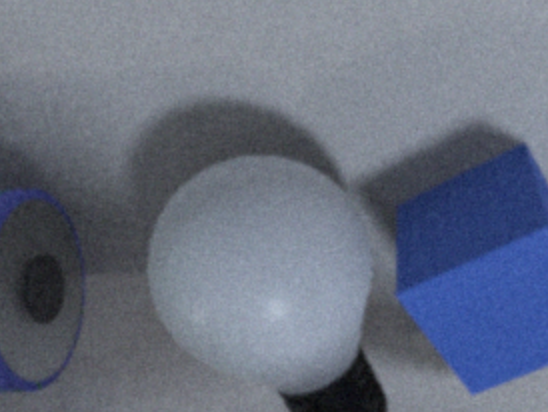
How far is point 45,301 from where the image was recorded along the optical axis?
0.128 meters

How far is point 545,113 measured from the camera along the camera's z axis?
0.380 feet

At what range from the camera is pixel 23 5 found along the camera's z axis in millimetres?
121

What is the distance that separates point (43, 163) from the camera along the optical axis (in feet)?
0.446

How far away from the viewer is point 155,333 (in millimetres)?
154

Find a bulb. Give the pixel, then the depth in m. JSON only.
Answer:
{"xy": [273, 291], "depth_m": 0.102}

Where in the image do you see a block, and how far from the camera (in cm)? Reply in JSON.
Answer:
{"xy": [497, 273], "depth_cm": 10.4}

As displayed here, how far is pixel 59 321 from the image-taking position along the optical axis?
134mm

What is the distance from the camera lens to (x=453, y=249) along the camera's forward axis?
0.109m
